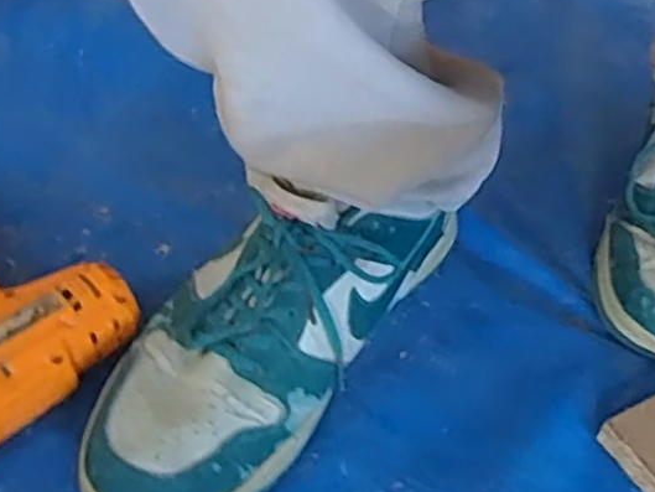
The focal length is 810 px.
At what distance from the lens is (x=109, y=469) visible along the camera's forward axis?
37.4 cm

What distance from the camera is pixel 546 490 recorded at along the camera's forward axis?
412 mm

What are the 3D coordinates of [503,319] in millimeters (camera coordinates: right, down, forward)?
(106, 43, 486)

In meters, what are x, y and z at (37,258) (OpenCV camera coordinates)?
(-0.176, 0.006, 0.510)

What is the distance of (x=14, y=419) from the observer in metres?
0.41

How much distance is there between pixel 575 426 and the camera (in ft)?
1.43

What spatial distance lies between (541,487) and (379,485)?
0.267 feet

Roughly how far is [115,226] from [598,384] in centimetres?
31.1

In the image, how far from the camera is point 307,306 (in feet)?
1.34

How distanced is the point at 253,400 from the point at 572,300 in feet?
0.70

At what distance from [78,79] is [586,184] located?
40.0 centimetres

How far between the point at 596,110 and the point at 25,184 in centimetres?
43.0

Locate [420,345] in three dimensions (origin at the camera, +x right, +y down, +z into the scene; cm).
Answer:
(5.4, 5.6, 47.3)

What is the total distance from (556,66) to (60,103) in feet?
1.32

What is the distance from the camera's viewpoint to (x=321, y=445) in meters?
0.43

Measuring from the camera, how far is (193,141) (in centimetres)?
59.3

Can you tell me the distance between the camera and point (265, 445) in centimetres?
40.1

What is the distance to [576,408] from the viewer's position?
443 mm
